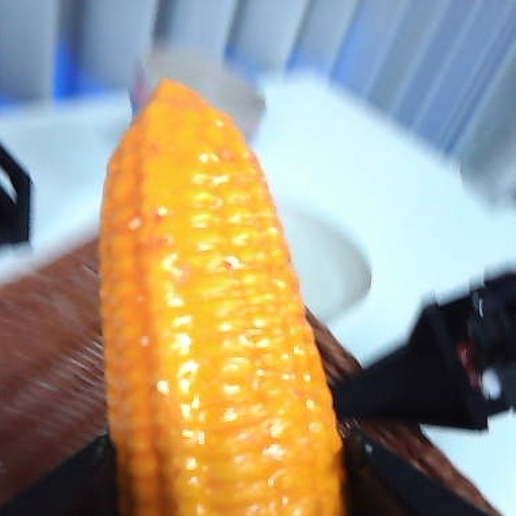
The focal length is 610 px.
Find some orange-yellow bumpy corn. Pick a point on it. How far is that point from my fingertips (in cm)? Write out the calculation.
Where the fingertips would meet: at (233, 450), depth ≈ 13.3 cm
Orange-yellow bumpy corn: at (217, 381), depth ≈ 10.9 cm
Ahead = object depth - fingertip depth = 10.9 - 13.3 = -2.4 cm
Right of the fingertips ≈ -0.3 cm
Down from the fingertips ≈ -1.7 cm
Distance = √(ahead² + right² + down²) = √((-2.4)² + (-0.3)² + (-1.7)²) = 3.0 cm
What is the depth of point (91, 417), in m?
0.402
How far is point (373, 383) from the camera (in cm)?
29.9
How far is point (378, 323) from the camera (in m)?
0.657
